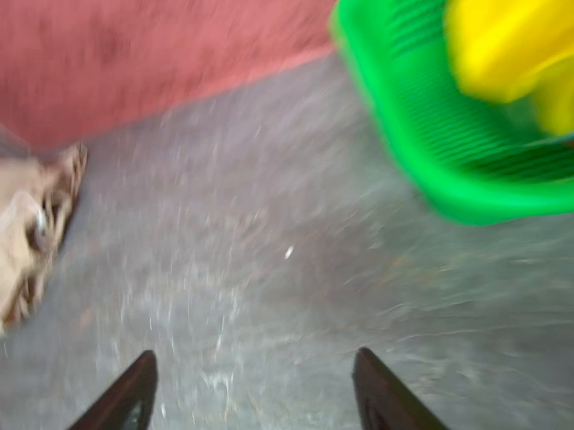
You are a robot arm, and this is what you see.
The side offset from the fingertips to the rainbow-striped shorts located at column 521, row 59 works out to 7 inches right.
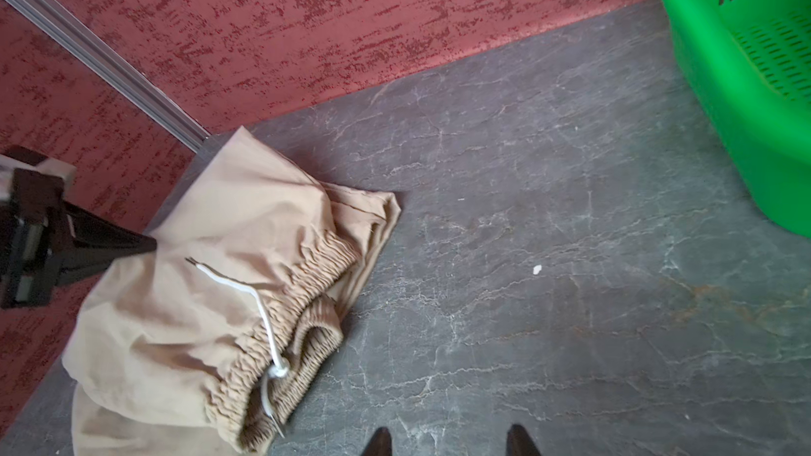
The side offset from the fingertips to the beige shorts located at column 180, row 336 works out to 9 inches left.
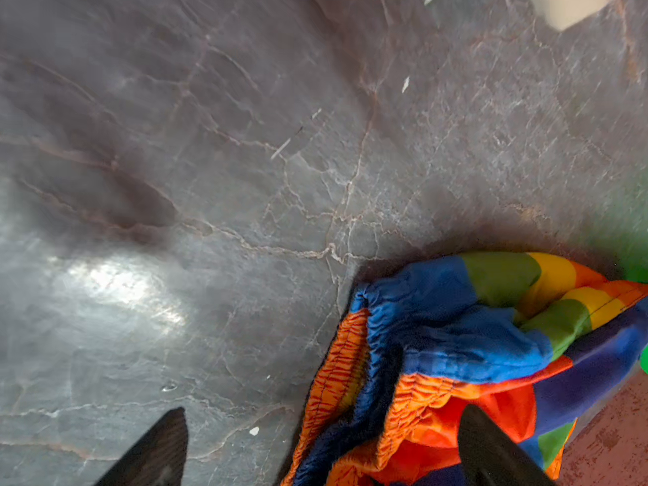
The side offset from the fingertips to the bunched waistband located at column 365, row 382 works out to 1 inch right.
